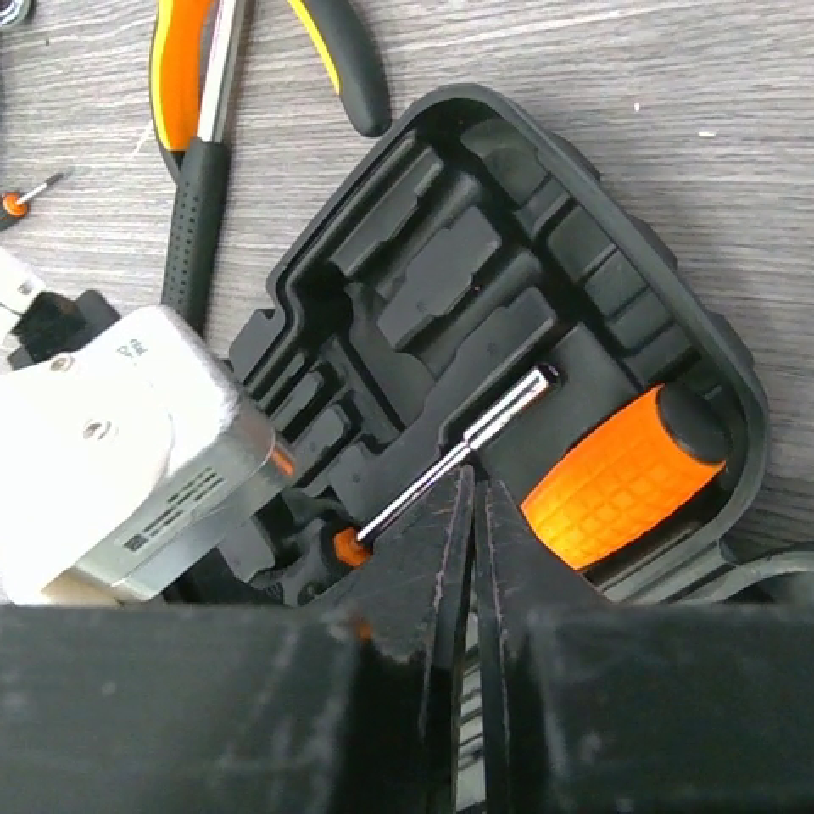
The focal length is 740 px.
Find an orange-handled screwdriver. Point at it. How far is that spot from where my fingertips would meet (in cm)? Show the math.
Where the fingertips would meet: at (470, 492), depth ≈ 14.9 cm
Orange-handled screwdriver: at (643, 462), depth ≈ 17.2 cm
Ahead = object depth − fingertip depth = 17.2 − 14.9 = 2.3 cm
Right of the fingertips ≈ 4.0 cm
Down from the fingertips ≈ -0.5 cm
Straight-line distance = √(ahead² + right² + down²) = √(2.3² + 4.0² + (-0.5)²) = 4.6 cm
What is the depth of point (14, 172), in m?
0.395
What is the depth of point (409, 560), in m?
0.097
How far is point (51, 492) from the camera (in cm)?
11.8
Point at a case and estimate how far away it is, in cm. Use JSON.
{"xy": [468, 270], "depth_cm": 21.2}
